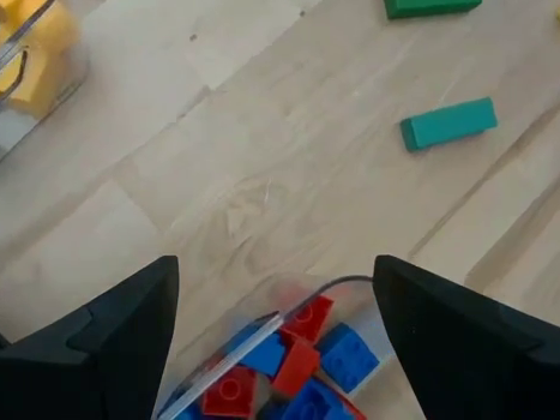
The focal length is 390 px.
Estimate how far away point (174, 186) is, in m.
0.27
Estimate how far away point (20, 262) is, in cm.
25.1
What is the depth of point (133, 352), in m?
0.07
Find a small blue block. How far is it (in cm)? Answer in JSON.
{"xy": [349, 361], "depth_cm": 26.3}
